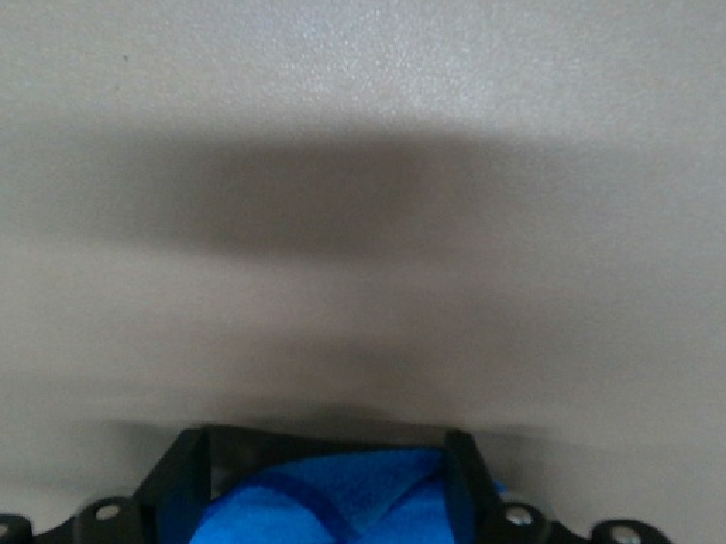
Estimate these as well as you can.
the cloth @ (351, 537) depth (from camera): 0.15m
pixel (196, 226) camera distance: 0.14m
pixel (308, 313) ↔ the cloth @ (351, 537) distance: 0.06m
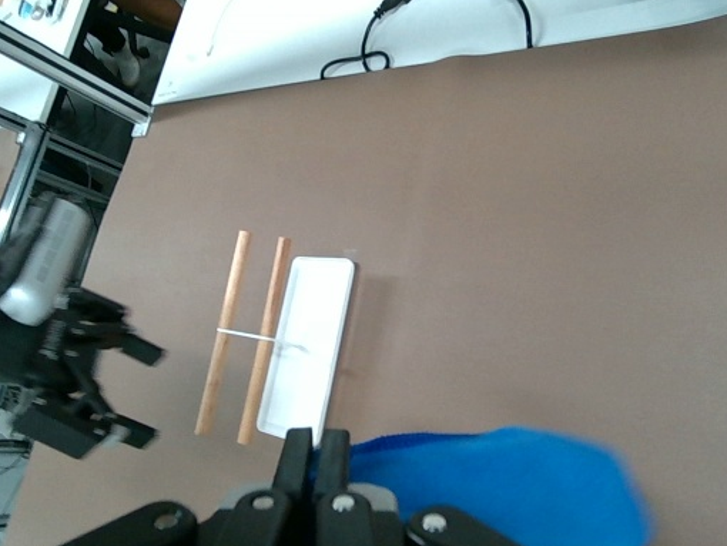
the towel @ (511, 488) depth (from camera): 0.16m
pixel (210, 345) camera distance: 0.87m
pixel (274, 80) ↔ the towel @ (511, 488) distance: 0.91m
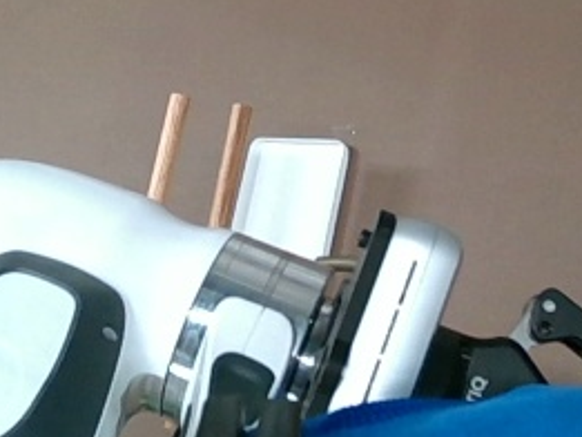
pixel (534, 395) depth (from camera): 0.17m
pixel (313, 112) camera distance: 0.77m
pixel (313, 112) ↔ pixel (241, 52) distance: 0.12m
